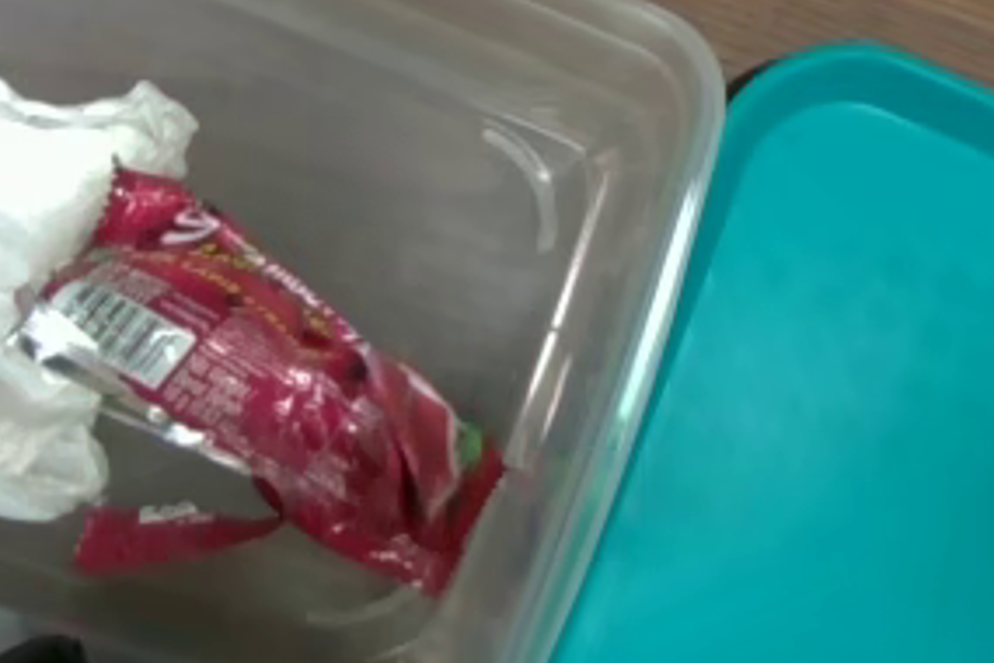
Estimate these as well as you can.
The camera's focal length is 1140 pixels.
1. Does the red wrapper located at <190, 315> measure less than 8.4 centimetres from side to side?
Yes
